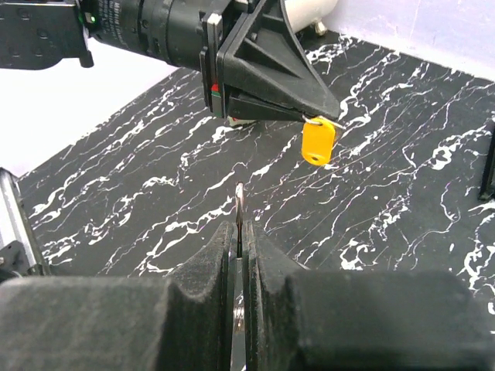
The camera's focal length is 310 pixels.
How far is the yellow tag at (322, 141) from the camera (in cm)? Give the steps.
Actual size ≈ 2.2 cm
Edge pixels: (303, 139), (333, 143)
Size in the image = √((333 - 303)² + (143 - 139)²) = 30 px
Depth = focal length × actual size / size in the image = 310 × 2.2 / 30 = 22.7 cm
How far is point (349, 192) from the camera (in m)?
0.42
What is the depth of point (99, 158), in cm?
59.0
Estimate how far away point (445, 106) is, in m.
0.47
